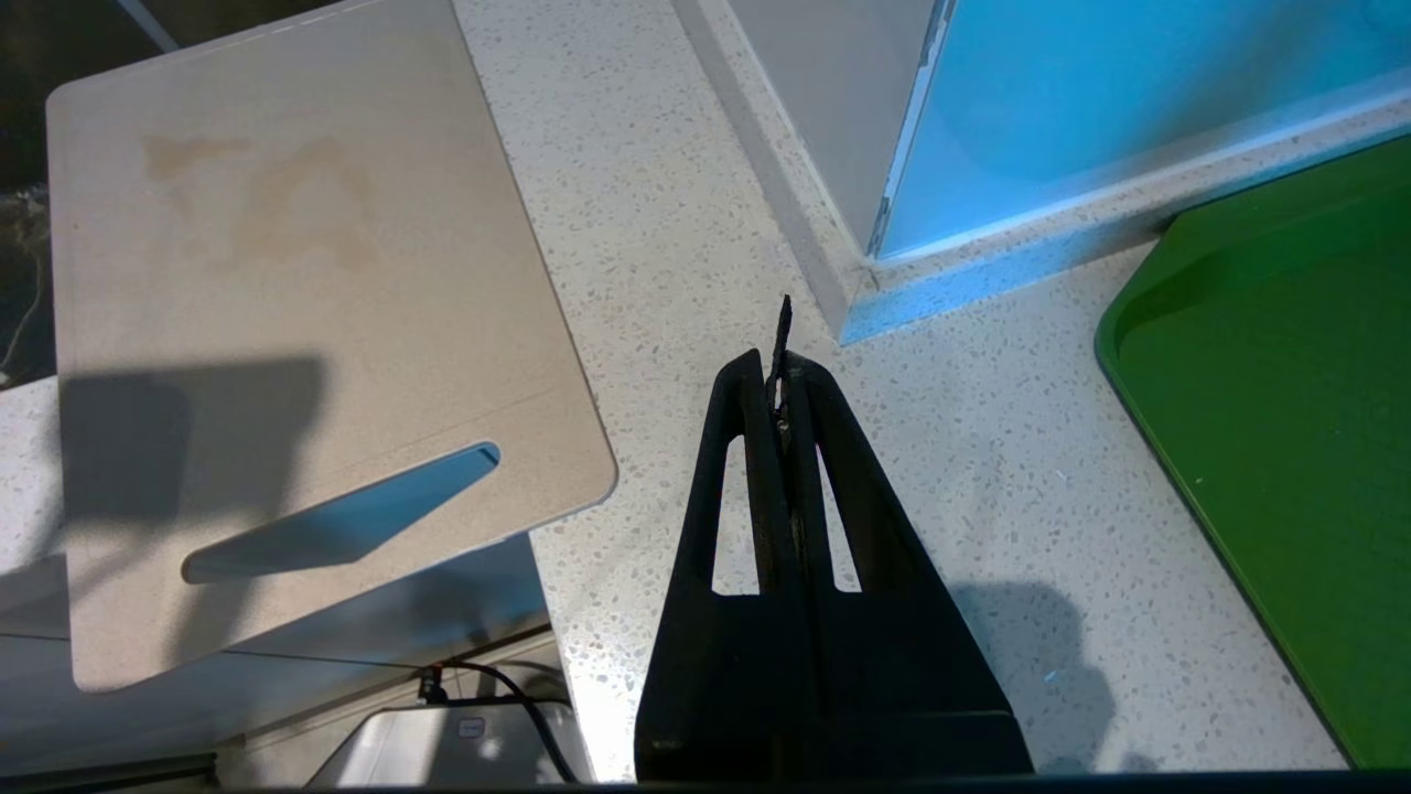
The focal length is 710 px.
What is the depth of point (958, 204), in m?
0.312
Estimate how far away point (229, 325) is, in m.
0.366
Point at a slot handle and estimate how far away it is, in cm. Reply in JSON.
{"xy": [342, 518], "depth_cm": 33.3}
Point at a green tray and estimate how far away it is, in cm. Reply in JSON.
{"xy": [1290, 442], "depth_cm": 33.1}
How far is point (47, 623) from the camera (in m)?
0.378
